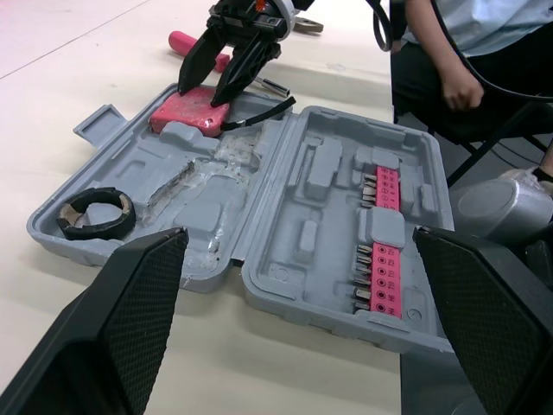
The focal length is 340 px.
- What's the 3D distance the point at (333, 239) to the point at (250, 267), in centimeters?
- 5.9 cm
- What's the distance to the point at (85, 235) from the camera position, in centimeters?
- 19.6 cm
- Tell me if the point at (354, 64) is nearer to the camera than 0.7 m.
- Yep
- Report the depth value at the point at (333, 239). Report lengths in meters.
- 0.212 m
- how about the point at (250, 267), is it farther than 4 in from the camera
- Yep
